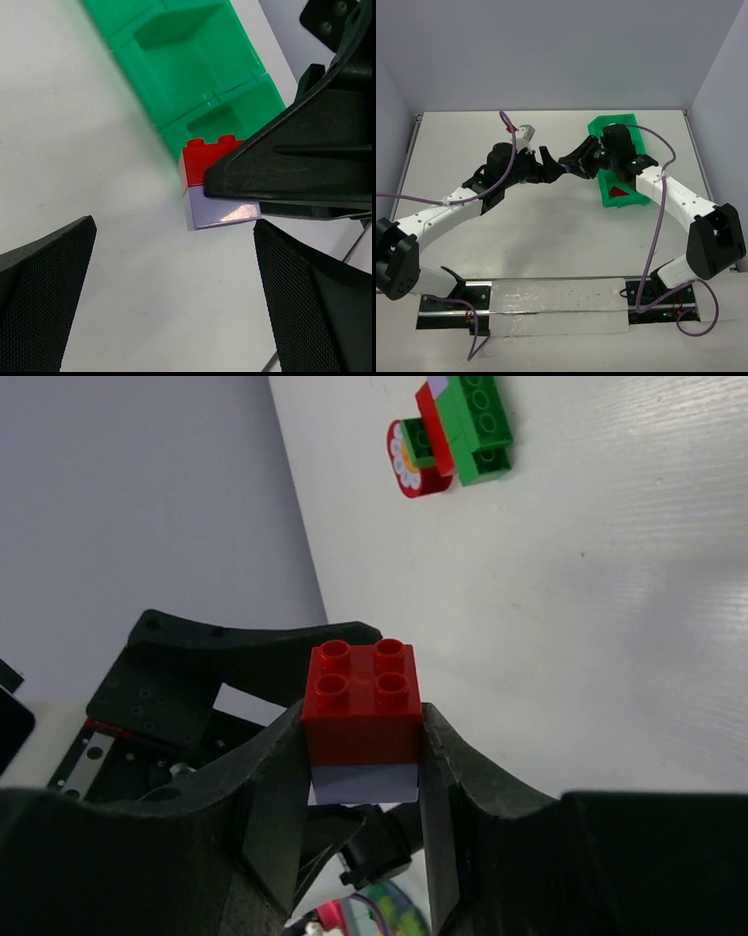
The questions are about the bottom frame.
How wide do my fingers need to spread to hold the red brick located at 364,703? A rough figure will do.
3 centimeters.
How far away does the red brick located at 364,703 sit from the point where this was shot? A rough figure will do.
13 centimeters.
